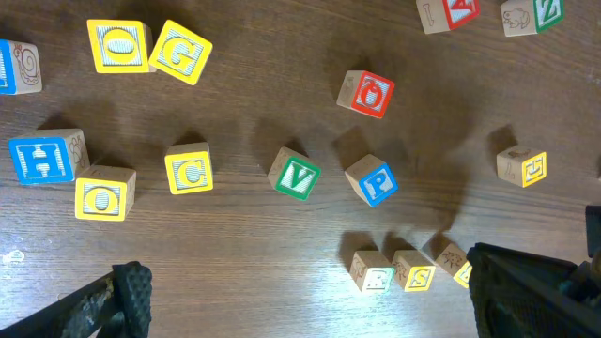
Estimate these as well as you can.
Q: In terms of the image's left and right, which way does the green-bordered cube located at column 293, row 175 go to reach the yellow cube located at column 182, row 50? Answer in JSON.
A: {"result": "left"}
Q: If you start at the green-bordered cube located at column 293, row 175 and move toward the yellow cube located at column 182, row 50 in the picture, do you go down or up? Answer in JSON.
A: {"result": "up"}
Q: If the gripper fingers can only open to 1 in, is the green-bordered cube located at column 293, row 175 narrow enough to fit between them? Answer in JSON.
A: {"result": false}
